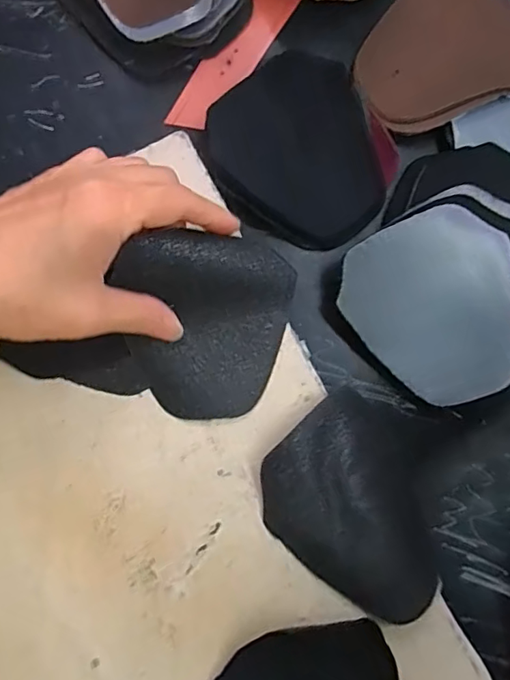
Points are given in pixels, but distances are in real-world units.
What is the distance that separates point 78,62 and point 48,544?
0.27 m

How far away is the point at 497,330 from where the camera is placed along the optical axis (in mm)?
283

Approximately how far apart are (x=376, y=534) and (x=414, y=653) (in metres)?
0.06

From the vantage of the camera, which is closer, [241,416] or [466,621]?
[241,416]

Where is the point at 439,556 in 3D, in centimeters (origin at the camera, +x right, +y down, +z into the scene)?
(10.1, 11.6, 31.3)

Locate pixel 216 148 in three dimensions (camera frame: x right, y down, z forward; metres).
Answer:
(-0.022, -0.106, 0.286)

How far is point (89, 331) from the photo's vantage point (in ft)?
0.77

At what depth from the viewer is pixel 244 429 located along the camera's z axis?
0.28 meters

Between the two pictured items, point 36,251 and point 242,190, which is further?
point 242,190

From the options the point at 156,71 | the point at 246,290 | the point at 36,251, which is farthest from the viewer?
the point at 156,71

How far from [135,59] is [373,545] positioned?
0.972 ft

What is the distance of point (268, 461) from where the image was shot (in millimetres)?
270

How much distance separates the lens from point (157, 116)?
12.03 inches

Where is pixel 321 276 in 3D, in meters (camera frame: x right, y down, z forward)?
(0.039, -0.039, 0.315)

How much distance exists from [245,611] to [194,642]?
1.12 inches

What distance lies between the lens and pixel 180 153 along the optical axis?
283mm

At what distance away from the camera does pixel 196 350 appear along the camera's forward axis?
280 mm

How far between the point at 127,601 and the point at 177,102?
0.883 ft

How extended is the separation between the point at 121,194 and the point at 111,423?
0.12 m

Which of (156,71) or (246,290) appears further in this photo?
(156,71)

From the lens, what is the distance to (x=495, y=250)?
10.83 inches

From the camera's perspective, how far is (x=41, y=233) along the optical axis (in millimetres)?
202

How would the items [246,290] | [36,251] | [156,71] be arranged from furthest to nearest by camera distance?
[156,71] → [246,290] → [36,251]
